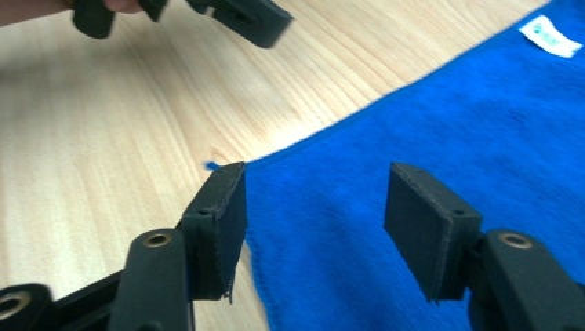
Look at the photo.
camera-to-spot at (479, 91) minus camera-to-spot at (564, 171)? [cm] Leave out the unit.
3.3
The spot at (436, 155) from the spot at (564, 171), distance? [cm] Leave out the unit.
6.4
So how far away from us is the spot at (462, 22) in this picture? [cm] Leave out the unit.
22.9
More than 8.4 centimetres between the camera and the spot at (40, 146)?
Yes
